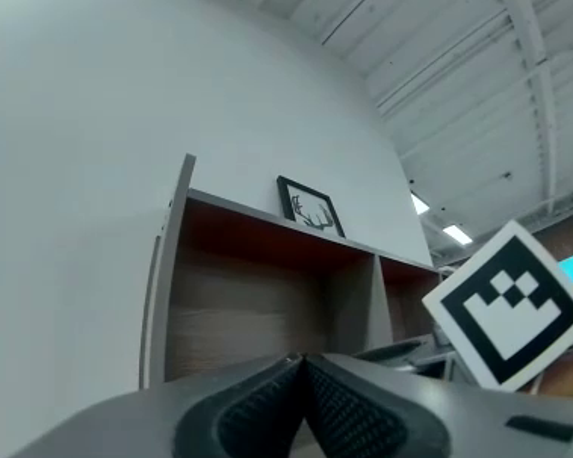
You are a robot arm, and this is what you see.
Question: The surface at (x=177, y=386) is how far from the camera in mm? Just the number.
Answer: 71

Question: depth from camera for the surface at (x=144, y=188)
Measure in mm. Just the number.
Answer: 332

Question: What distance separates the surface at (x=486, y=83) from the surface at (x=300, y=102) in mm? Just the number.
Answer: 2001

Question: How far does the surface at (x=398, y=126) lie from the point of view of this shot in mm? Just the number.
Answer: 1950

Question: is the camera less than 400 millimeters away from the surface at (x=300, y=102)
Answer: nope

Question: Is the surface at (x=238, y=174) in excess of 200 millimeters from the lens?
Answer: yep

